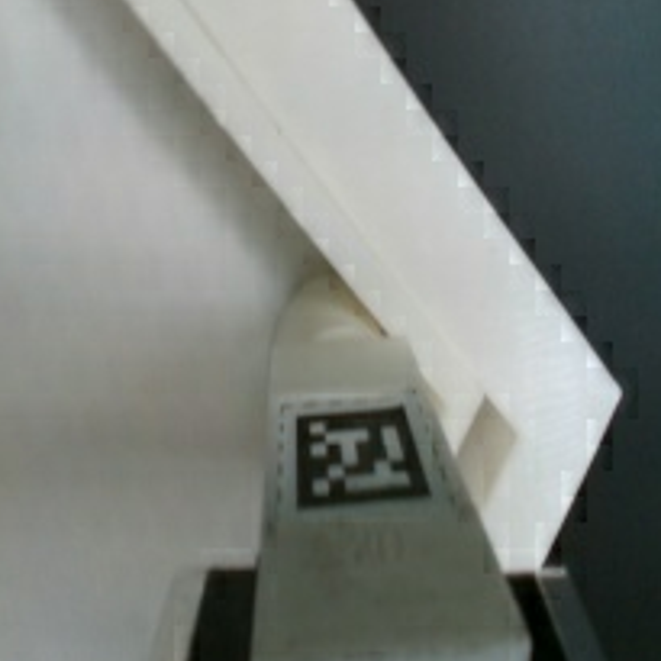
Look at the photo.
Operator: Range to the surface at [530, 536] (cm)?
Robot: Around 13.5 centimetres.
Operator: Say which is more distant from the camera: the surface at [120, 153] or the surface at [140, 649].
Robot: The surface at [140, 649].
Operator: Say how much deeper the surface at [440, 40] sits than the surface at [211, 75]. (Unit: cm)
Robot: Around 3.2 centimetres.
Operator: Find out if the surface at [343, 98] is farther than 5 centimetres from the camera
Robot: Yep.
